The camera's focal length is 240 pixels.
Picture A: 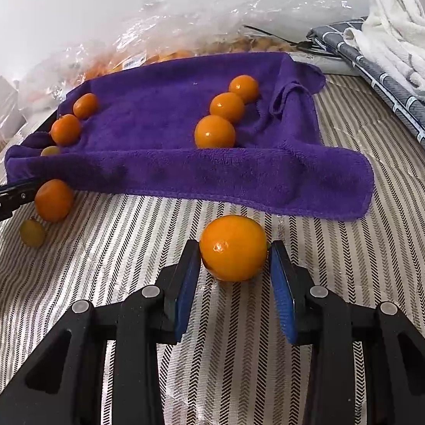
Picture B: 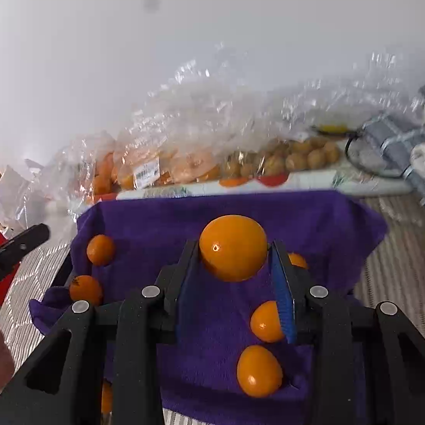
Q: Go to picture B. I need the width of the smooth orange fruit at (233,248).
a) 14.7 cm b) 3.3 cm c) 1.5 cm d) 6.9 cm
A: b
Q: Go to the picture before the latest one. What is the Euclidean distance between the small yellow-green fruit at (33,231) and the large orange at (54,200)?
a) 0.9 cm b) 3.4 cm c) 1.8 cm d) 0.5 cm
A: b
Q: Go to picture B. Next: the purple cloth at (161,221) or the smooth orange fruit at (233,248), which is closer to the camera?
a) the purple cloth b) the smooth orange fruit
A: b
